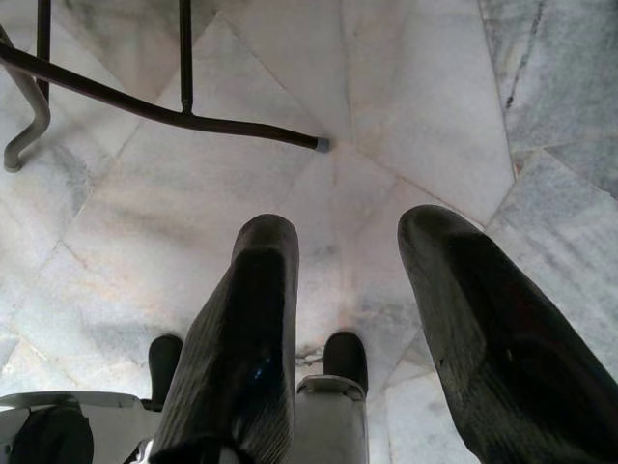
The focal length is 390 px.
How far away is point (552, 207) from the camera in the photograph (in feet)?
2.119

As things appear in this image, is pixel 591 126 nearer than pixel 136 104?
No

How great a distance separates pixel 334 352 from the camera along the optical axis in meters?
0.626

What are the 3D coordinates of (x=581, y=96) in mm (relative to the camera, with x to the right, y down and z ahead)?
(465, -228, 659)

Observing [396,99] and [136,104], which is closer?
[136,104]

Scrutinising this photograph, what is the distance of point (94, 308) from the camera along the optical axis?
0.715m

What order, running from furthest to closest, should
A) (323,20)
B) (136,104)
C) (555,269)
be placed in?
(323,20), (555,269), (136,104)

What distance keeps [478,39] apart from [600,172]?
1.007 ft

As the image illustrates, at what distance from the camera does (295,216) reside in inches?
26.93

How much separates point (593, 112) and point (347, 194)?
1.435 feet

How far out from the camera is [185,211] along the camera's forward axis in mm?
709

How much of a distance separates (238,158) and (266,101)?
11.7 centimetres

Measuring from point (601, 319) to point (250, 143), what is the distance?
2.150ft

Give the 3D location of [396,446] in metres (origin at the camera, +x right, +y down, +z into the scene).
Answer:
(0.142, 0.351, 0.630)

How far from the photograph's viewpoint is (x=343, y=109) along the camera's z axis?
0.697 metres

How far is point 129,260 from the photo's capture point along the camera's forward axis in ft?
2.342

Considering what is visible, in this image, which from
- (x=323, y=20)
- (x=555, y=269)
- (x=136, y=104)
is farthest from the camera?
(x=323, y=20)

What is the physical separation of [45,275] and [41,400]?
1.642 ft

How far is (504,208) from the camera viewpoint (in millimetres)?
653

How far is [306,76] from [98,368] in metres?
0.652

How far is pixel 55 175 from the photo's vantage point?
0.756 meters

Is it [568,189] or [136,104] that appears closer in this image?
[136,104]

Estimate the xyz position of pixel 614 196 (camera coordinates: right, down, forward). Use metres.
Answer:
(0.502, -0.054, 0.636)
